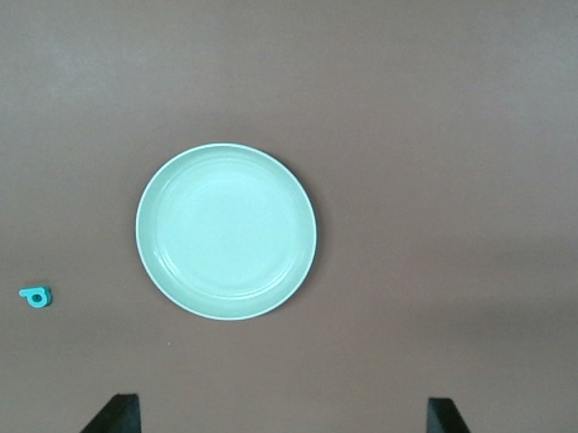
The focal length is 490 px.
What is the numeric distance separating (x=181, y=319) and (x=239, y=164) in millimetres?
200

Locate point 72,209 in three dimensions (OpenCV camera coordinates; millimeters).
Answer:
(-249, -8, 578)

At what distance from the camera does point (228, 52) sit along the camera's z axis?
0.534 m

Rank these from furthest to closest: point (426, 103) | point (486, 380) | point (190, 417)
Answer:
point (190, 417), point (486, 380), point (426, 103)

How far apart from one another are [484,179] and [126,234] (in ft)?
1.357

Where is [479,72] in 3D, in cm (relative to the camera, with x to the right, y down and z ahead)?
(20.5, -15.6, 51.6)

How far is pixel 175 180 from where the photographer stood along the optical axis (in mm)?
550

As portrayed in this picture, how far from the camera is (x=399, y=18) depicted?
0.514 meters

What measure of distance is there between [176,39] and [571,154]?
1.476 ft

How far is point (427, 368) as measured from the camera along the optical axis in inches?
22.64

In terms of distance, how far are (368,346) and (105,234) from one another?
337mm

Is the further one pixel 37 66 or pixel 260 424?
pixel 260 424

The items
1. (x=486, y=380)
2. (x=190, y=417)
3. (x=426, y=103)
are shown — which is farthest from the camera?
(x=190, y=417)

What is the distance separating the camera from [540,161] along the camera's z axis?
52.6 centimetres

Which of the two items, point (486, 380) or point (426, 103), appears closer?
point (426, 103)

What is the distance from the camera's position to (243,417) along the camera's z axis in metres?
0.605

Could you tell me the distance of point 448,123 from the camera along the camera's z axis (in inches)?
20.76

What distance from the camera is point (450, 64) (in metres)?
0.517

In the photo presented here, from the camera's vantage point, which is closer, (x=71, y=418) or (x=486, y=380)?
(x=486, y=380)

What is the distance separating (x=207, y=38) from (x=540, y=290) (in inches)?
18.59

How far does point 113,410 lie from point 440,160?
46.6 centimetres

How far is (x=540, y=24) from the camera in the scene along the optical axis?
1.651 ft

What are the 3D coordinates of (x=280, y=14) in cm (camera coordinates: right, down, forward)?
(-0.9, -21.4, 52.4)
